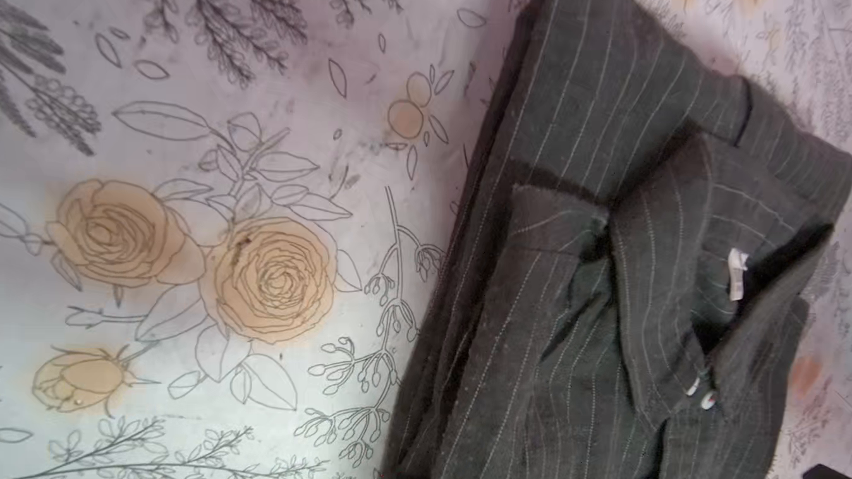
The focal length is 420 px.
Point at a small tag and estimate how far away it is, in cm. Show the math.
Location: (736, 272)
Edges: (733, 301), (738, 249)
Apparent size = √((738 - 733)² + (301 - 249)²) = 52 px
True size ≈ 2.4 cm
Depth = focal length × true size / apparent size = 420 × 2.4 / 52 = 19.4 cm
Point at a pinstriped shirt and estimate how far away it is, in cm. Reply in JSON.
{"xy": [619, 325], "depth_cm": 17.7}
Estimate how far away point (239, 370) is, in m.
0.137
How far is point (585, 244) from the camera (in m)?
0.155
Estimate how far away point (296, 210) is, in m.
0.132
